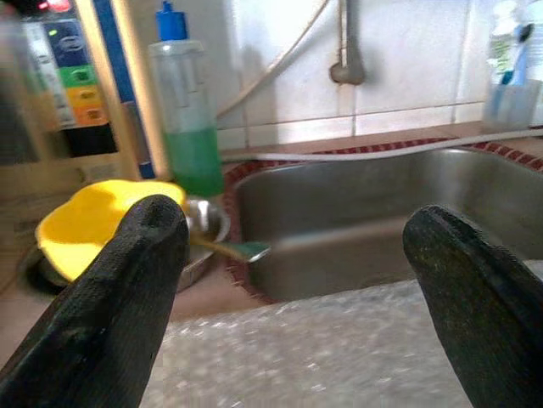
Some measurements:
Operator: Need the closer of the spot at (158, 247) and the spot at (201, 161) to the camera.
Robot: The spot at (158, 247)
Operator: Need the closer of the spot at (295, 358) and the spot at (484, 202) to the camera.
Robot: The spot at (295, 358)
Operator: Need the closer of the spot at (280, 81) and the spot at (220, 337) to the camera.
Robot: The spot at (220, 337)
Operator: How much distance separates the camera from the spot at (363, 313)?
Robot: Around 20.2 cm
